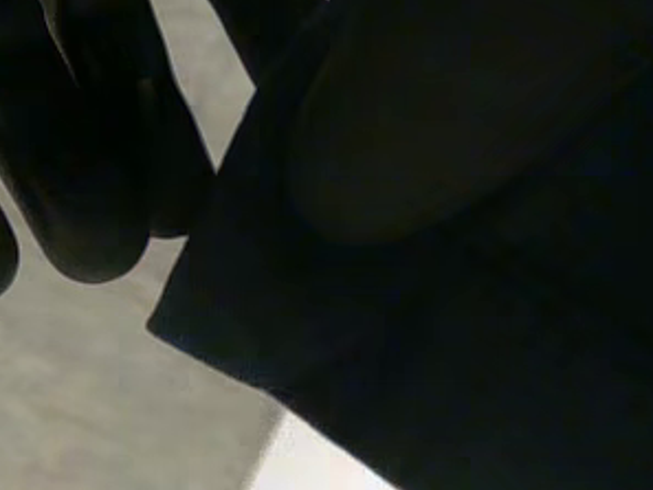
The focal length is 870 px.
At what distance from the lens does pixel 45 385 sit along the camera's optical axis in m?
0.58

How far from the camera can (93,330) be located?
595mm

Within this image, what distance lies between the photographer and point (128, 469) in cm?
59.2

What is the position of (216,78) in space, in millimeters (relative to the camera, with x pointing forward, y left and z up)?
(658, 84, 127)

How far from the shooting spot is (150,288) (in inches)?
24.29

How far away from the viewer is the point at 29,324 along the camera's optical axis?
0.58m

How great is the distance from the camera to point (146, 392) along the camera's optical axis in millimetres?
605

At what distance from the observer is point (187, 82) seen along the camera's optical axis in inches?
25.56

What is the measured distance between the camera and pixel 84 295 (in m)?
0.60

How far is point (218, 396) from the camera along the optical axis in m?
0.63
